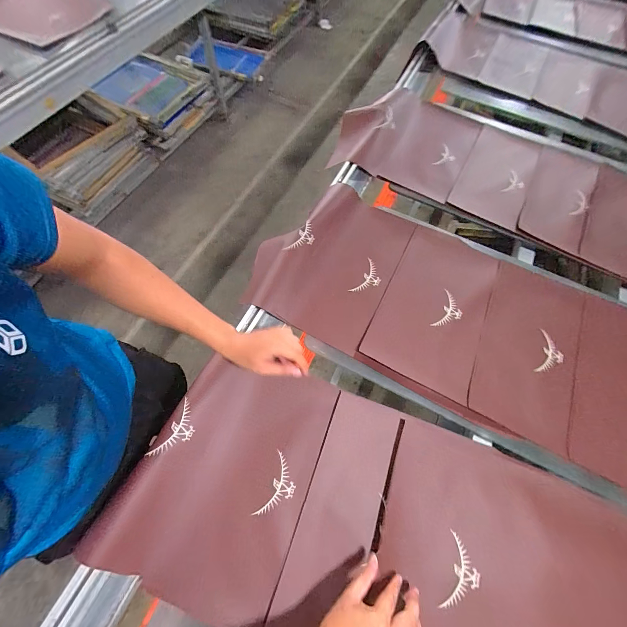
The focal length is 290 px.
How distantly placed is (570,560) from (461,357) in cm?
36.3

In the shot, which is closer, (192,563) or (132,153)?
(192,563)

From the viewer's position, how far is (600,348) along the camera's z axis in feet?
2.025

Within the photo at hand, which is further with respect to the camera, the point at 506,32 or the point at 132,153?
the point at 132,153

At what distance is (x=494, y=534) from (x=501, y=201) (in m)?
0.752

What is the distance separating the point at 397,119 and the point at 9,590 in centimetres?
190.3

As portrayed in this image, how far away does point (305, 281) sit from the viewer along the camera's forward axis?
66.6 cm

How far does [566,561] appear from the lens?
0.485 metres

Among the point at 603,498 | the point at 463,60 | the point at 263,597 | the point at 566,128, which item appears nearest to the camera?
the point at 263,597

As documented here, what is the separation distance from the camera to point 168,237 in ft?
5.422

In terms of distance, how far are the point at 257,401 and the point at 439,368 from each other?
36.9cm

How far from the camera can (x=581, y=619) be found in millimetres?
451

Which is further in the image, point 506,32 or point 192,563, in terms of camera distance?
point 506,32

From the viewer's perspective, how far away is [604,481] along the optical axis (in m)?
0.522

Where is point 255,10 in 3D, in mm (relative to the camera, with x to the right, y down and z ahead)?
(-328, -1701, 1635)

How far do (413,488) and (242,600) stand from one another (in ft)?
1.046

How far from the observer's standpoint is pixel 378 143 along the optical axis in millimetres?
828

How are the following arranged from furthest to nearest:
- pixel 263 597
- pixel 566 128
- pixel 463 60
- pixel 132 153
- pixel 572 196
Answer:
pixel 132 153
pixel 463 60
pixel 566 128
pixel 572 196
pixel 263 597

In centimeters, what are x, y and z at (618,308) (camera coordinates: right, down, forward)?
(67.5, -1.1, 64.5)

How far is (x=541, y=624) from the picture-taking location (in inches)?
17.44

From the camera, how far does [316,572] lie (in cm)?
45.9

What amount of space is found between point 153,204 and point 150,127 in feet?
1.244

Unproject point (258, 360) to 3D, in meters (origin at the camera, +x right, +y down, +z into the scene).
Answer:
(-0.092, 0.079, 0.489)
